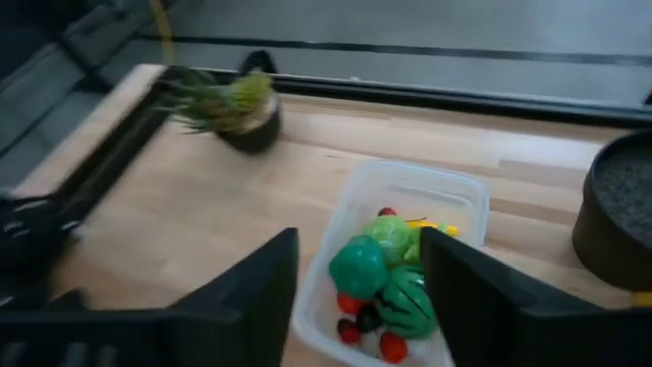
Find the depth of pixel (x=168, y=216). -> 17.6 inches
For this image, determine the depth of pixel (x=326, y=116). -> 19.5 inches
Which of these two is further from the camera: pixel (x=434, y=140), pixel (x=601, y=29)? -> pixel (x=601, y=29)
